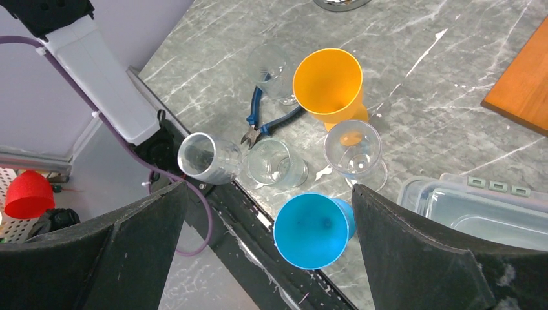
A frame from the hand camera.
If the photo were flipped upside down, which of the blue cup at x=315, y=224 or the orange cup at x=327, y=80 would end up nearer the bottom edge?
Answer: The orange cup
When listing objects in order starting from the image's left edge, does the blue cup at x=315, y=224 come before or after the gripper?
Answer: After
